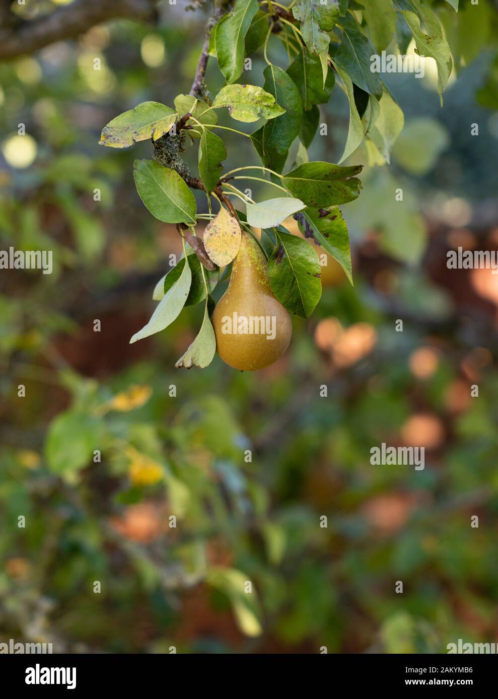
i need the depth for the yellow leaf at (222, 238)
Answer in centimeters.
Around 82 cm.
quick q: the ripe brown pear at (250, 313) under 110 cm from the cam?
Yep.
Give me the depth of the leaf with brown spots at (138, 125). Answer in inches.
Around 32 in.
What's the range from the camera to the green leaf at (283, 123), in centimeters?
Around 87 cm.
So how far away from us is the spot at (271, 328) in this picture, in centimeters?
Around 85 cm.
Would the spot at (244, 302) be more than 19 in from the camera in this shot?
Yep.
